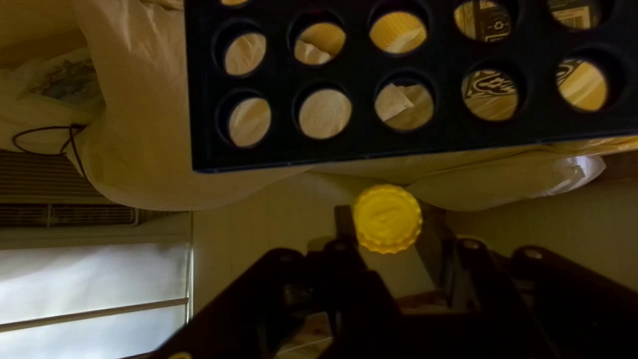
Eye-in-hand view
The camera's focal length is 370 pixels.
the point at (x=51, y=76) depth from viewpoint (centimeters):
50
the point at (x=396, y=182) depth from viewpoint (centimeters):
161
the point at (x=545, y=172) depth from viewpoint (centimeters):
115
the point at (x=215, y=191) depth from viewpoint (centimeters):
57
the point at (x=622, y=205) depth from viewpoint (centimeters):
124
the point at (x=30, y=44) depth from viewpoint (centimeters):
45
